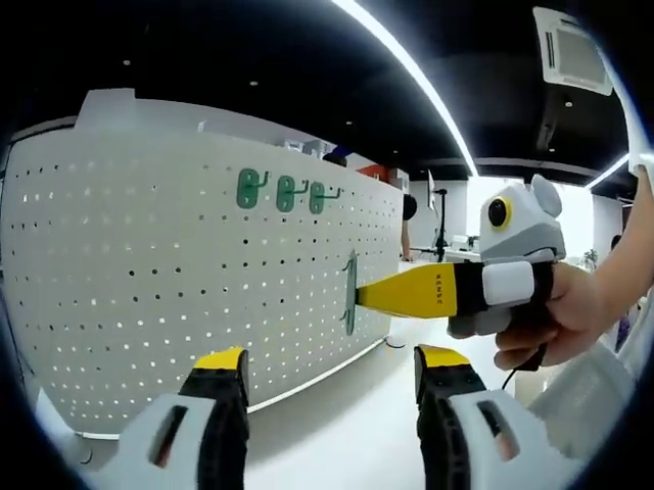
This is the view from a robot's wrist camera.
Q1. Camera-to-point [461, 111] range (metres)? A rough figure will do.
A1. 2.3

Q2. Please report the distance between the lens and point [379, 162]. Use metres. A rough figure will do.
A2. 4.5

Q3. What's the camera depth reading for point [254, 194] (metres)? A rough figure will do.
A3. 0.2

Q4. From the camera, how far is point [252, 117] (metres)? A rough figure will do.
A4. 2.5

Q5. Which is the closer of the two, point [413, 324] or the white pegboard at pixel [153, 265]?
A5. white pegboard at pixel [153, 265]

